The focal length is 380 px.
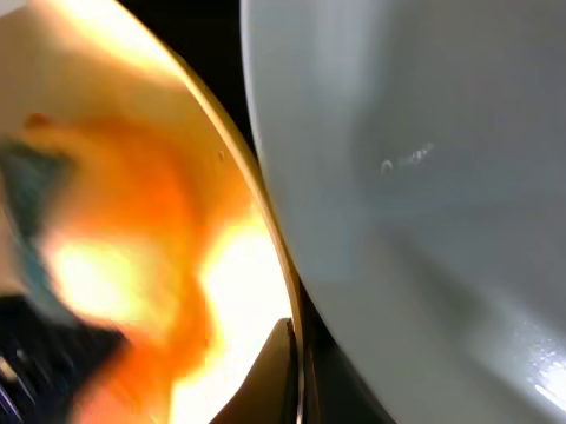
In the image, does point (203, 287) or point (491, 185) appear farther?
point (203, 287)

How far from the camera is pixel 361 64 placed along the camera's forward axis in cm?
7.5

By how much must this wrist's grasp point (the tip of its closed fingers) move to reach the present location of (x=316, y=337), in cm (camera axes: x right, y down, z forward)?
(0.4, -0.8, -1.4)

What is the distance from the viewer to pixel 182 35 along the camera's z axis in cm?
9.0

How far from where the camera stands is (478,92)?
0.069 m

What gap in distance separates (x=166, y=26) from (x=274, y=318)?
7.6 centimetres

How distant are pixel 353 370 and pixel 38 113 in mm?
114

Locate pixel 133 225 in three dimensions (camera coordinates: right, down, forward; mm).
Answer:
(-42, 4, 110)

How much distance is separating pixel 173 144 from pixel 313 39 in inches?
1.73

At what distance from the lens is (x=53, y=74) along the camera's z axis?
0.357 ft

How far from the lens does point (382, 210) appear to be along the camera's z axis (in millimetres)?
82

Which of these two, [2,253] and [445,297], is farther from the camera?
[2,253]

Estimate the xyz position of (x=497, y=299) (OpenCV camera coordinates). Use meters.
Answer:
(0.045, 0.019, 0.079)

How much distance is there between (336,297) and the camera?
0.282 ft

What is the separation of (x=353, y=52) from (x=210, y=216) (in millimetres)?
52

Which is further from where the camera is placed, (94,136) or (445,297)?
(94,136)

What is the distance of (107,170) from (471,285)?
0.098 meters

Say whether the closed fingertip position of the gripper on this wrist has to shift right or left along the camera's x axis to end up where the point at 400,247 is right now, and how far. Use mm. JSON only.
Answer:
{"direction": "right", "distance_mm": 22}

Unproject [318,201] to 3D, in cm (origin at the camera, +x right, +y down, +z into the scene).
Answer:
(0.8, -0.2, 8.5)

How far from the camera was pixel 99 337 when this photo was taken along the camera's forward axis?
0.118 m

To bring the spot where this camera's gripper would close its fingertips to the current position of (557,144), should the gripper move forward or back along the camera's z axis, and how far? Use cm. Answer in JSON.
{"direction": "back", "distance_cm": 2.8}

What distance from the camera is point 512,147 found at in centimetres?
7.0

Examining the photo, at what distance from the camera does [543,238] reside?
2.85 inches

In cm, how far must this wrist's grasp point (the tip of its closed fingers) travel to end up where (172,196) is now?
5.1

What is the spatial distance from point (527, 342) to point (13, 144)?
15.3cm
